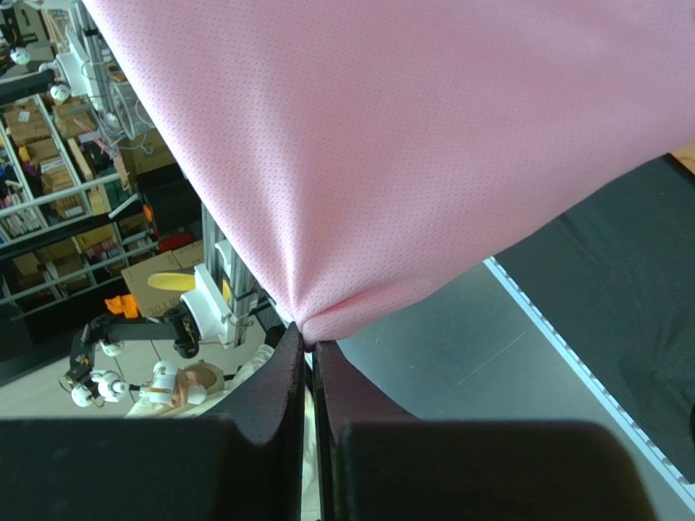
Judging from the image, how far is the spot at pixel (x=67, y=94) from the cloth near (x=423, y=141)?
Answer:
About 59.7in.
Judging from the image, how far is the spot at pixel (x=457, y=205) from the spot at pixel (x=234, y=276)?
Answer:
About 31.6in.
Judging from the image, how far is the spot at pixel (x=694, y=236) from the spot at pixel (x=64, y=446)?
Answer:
About 9.9in.
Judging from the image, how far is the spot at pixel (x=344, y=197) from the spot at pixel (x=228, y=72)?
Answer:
About 1.7in.
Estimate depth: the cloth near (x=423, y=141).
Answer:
About 4.8in.
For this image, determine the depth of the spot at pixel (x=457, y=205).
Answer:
About 4.7in.
